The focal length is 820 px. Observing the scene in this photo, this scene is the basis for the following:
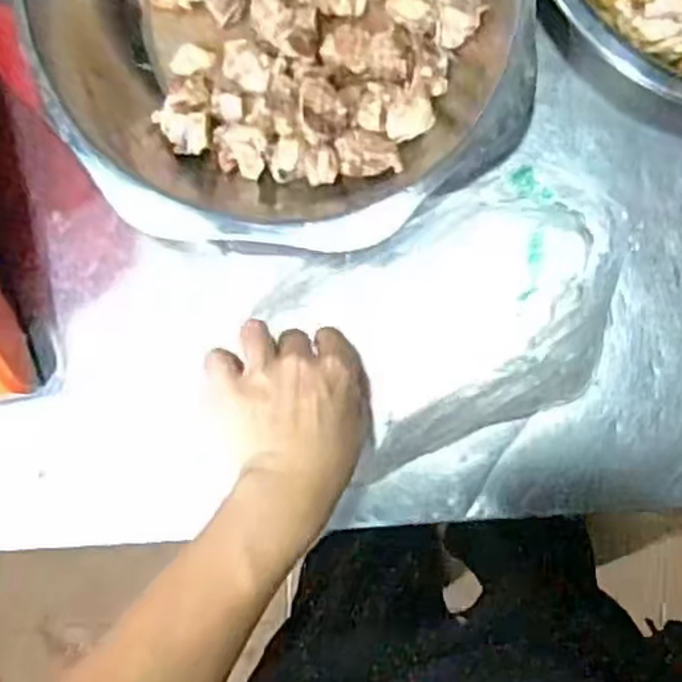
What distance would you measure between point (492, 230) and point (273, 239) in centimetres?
16.6

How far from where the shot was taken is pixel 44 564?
4.844 ft

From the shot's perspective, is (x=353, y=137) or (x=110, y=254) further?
(x=110, y=254)

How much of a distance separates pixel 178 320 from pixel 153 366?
4.0 cm

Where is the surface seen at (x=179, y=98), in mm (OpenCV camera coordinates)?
(-109, -174, 647)

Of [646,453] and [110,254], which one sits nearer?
[646,453]

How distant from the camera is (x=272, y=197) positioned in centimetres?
64.3

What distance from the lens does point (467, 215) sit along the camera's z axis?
62.1 centimetres

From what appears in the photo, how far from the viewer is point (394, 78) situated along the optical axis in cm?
62.0

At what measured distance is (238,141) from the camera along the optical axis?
0.627m

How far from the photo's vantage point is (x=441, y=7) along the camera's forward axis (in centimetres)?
61.0

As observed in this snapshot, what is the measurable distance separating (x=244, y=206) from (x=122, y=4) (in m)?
0.159

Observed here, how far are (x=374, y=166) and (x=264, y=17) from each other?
0.476ft

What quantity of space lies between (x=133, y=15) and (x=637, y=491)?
0.514 m

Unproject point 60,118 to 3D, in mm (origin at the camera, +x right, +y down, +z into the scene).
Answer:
(-183, -151, 627)

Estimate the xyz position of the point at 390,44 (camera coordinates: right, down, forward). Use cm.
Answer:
(4.1, -21.3, 61.2)

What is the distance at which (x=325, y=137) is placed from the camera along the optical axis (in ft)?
2.020

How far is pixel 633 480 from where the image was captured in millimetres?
604

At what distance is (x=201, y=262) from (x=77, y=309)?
0.328 ft

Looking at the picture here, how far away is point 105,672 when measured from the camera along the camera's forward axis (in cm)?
38.7
